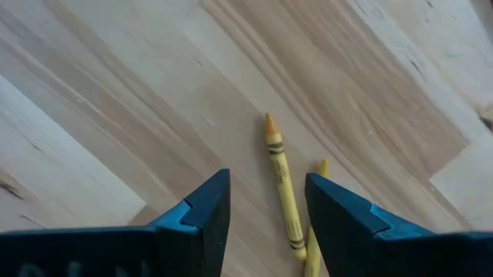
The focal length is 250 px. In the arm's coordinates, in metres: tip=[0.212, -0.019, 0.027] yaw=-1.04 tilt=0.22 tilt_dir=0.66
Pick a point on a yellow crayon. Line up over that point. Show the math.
Yellow crayon: at (282, 191)
Where the gripper would land: (272, 162)
Error right in the picture ≈ 0.006 m
Error up in the picture ≈ -0.017 m
Picture right, in the arm's axes = (cos(yaw), sin(yaw)) = (cos(-1.04), sin(-1.04)) = (0.506, -0.862)
Picture up, in the arm's axes = (-sin(yaw), cos(yaw)) = (0.862, 0.506)
Move = error right × picture right + error up × picture up = 0.006 × (0.506, -0.862) + (-0.017) × (0.862, 0.506) = (-0.012, -0.014) m
Target = tip + move = (0.212, -0.019) + (-0.012, -0.014) = (0.200, -0.033) m
Length of the move = √((-0.012)² + (-0.014)²) = 0.018 m
Lined up before moving (within 0.02 m)? 0.018 < 0.02, so yes
